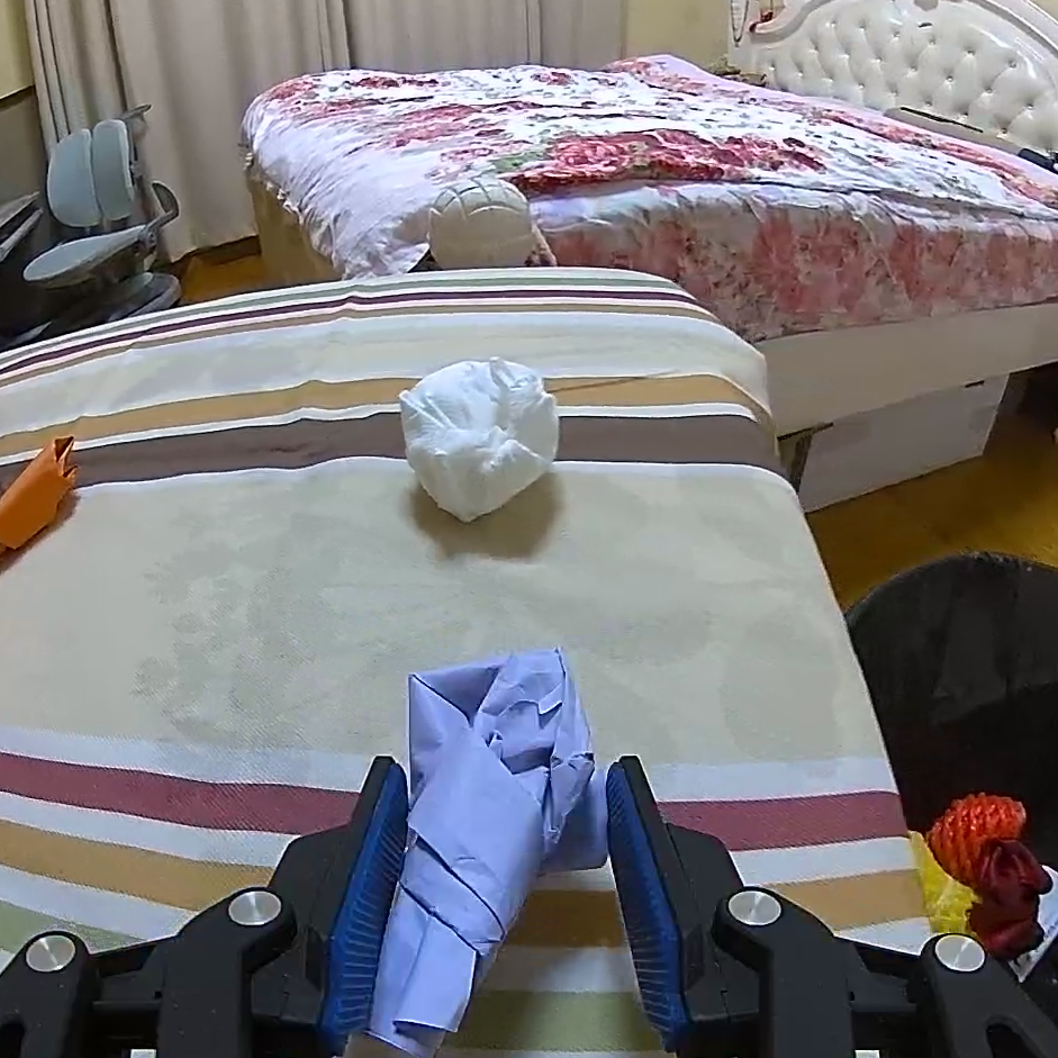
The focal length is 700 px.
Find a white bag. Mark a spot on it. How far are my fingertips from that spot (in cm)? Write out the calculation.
Where the fingertips would meet: pixel (514, 798), depth ≈ 12.9 cm
White bag: pixel (479, 436), depth ≈ 19.1 cm
Forward = object depth - fingertip depth = 19.1 - 12.9 = 6.2 cm
Right of the fingertips ≈ -0.9 cm
Down from the fingertips ≈ -8.4 cm
Straight-line distance = sqrt(forward^2 + right^2 + down^2) = sqrt(6.2^2 + (-0.9)^2 + (-8.4)^2) = 10.5 cm
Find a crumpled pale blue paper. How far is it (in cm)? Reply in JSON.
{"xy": [491, 780], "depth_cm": 10.7}
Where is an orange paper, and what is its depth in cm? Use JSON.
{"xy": [23, 506], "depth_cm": 20.9}
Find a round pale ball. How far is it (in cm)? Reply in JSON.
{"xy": [479, 217], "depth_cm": 50.8}
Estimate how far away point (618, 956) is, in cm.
12.1
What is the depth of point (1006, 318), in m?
0.978
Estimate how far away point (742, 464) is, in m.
0.226
